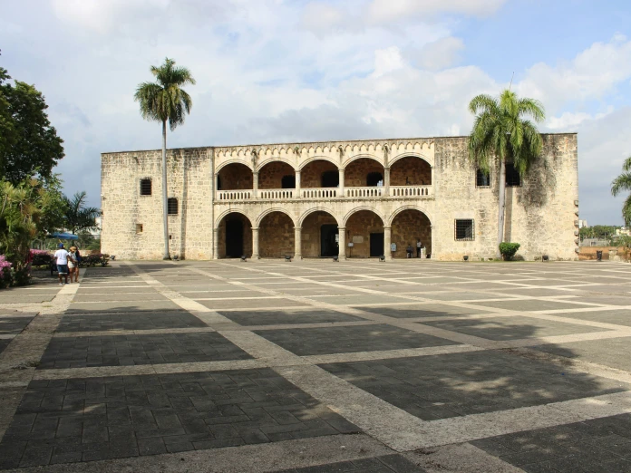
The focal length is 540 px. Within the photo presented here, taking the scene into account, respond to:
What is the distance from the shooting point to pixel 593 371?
19.7 ft

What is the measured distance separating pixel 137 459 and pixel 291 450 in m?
1.05

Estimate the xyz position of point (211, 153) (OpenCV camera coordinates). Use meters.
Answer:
(-6.73, -5.38, 35.17)

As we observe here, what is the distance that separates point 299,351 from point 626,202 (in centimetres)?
3189

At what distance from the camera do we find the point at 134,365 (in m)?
6.32

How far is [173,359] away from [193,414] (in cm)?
214

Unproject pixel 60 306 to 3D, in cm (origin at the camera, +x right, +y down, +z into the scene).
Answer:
(-547, 151, 1168)

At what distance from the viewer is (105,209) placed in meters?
36.3

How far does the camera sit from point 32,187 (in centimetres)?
1921

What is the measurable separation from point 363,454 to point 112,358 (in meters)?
4.03

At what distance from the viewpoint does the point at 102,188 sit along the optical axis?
36.2 metres

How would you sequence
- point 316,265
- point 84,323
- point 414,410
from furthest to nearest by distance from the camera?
point 316,265, point 84,323, point 414,410

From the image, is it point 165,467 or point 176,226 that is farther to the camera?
point 176,226

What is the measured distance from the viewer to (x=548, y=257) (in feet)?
103

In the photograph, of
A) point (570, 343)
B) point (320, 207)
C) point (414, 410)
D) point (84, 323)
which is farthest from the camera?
point (320, 207)

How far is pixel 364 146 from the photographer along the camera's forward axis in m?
33.0

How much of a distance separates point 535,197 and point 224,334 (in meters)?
27.7

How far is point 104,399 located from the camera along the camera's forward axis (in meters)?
5.04

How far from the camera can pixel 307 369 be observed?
20.1ft

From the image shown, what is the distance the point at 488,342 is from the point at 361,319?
2746mm

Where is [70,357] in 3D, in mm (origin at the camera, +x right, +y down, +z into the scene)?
(-3025, 1493, 6721)

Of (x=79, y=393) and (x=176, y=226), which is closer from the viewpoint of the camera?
(x=79, y=393)

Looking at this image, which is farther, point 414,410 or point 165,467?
point 414,410
